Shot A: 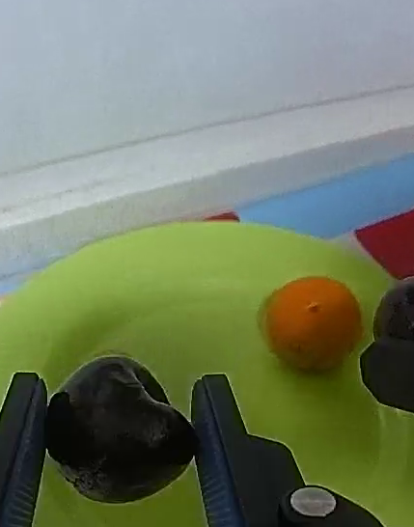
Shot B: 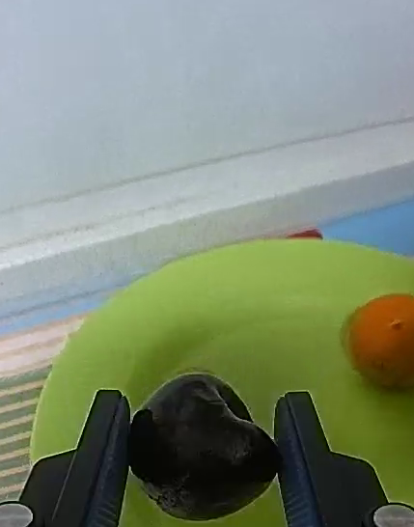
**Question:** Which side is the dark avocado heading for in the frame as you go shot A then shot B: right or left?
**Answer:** right

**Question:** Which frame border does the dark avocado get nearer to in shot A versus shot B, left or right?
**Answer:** left

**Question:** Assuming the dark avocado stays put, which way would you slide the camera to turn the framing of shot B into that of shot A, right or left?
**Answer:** right

